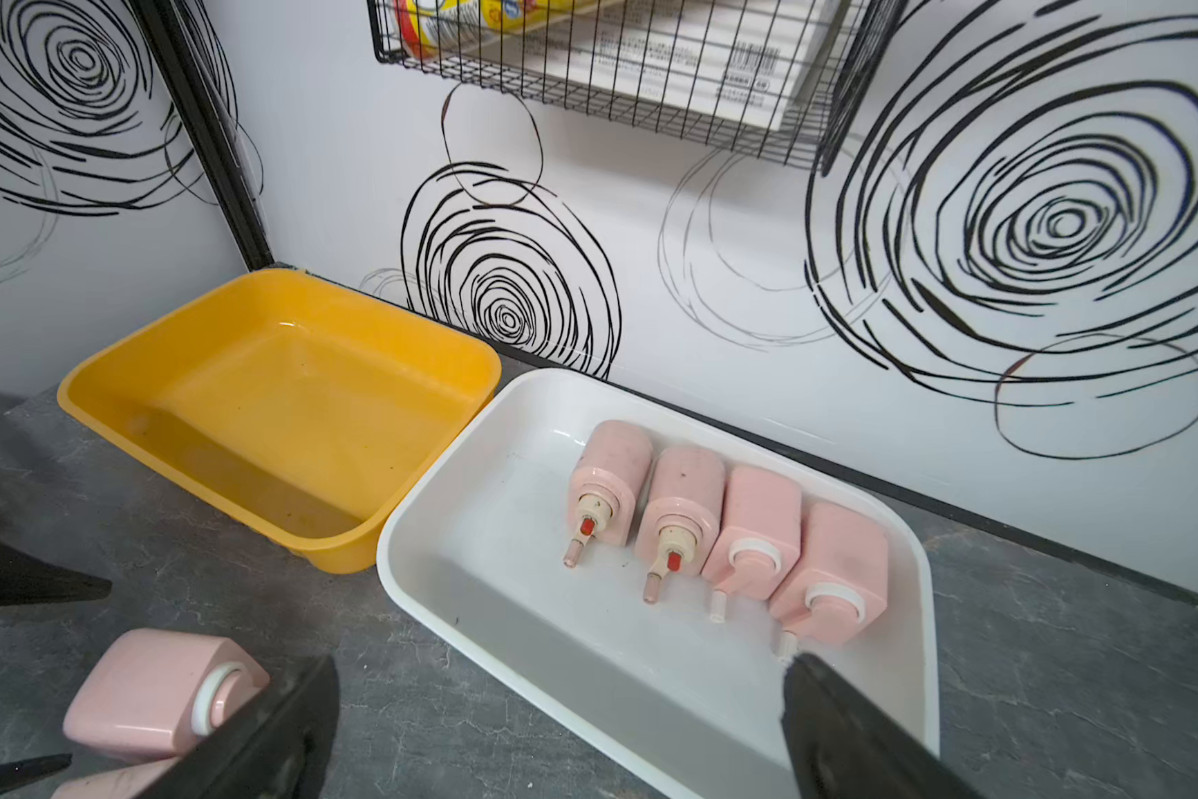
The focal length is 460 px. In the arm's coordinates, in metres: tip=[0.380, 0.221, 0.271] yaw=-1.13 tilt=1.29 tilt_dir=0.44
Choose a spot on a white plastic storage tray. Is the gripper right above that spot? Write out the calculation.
White plastic storage tray: at (405, 575)
Spot straight below the gripper: below the picture
Offset right in the picture ≈ -0.112 m
Offset up in the picture ≈ 0.133 m
Picture right, in the arm's axes = (cos(yaw), sin(yaw)) = (cos(-1.13), sin(-1.13)) = (0.427, -0.904)
Picture up, in the arm's axes = (-sin(yaw), cos(yaw)) = (0.904, 0.427)
Move = offset right × picture right + offset up × picture up = -0.112 × (0.427, -0.904) + 0.133 × (0.904, 0.427) = (0.072, 0.158) m
New position = tip + move = (0.380, 0.221) + (0.072, 0.158) = (0.452, 0.379) m
Distance to move = √(0.072² + 0.158²) = 0.174 m
Lined up (within 0.02 m)? 0.174 ≥ 0.02, so no
